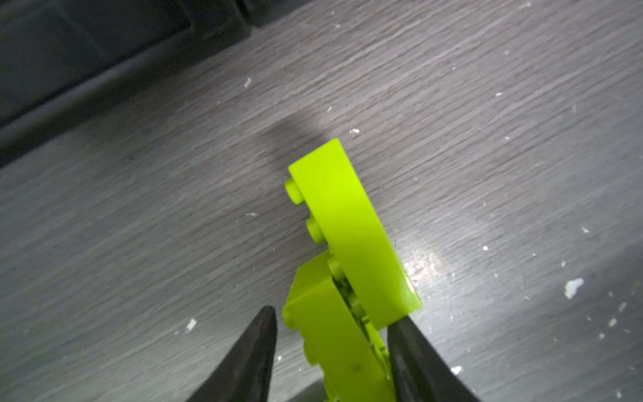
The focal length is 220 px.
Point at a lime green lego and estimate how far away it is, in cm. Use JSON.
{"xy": [353, 285], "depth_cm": 7.7}
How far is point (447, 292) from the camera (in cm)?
11.3
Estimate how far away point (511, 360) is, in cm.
11.6
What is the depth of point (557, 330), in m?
0.115
